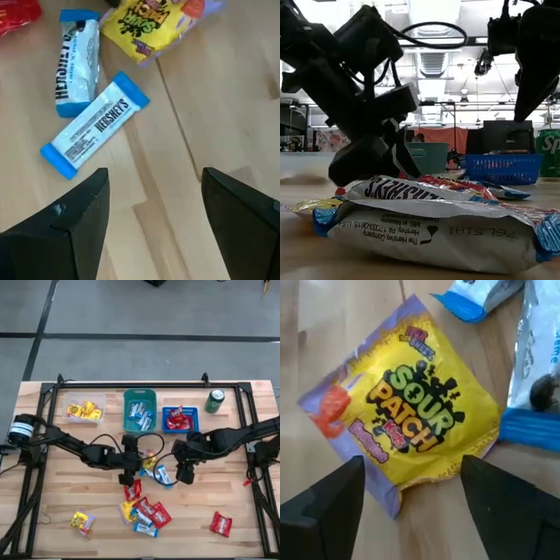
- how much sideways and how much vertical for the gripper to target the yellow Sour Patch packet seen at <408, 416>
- left by 0.3 cm, then up by 2.0 cm
